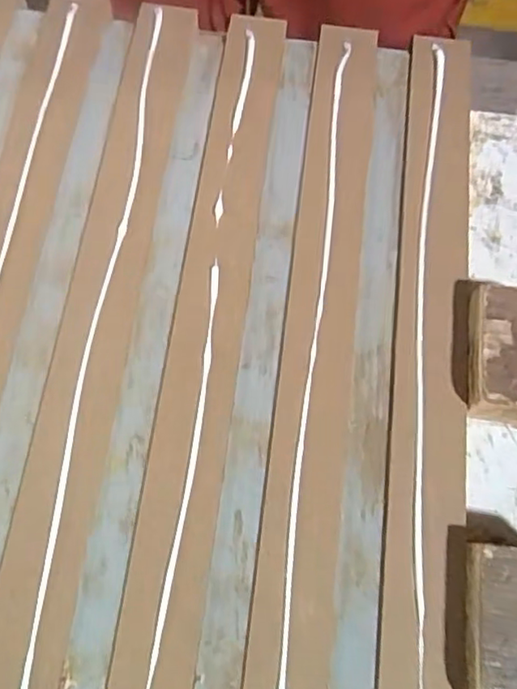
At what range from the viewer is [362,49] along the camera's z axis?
0.212m

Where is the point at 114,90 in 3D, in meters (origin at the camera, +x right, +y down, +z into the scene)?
(-0.049, -0.086, 0.204)

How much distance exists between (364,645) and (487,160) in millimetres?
160

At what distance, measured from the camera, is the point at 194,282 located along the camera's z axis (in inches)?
7.01

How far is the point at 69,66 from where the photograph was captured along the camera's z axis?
204 millimetres

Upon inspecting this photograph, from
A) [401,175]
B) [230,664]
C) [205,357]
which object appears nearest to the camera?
[230,664]

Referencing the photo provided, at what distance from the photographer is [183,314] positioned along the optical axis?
175 mm

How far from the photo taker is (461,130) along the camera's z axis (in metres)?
0.202

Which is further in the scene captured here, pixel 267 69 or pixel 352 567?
pixel 267 69

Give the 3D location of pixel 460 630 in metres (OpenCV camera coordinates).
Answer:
(0.050, 0.070, 0.146)

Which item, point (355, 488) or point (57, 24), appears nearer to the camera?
point (355, 488)

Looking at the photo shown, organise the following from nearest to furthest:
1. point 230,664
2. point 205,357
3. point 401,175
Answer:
point 230,664 → point 205,357 → point 401,175

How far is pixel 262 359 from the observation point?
0.563ft

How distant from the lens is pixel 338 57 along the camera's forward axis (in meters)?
0.211

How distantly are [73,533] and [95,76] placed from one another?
0.494 feet

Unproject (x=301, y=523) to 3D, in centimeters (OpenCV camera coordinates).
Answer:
(1.1, 4.6, 15.4)

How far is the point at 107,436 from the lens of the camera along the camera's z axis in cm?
16.1

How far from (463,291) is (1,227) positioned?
0.140 meters

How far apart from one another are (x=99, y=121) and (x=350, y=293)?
10.1cm

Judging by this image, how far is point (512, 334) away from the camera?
166mm

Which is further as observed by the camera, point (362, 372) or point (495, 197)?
point (495, 197)

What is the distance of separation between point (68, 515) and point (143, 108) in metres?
0.131

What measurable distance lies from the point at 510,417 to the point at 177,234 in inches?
4.36
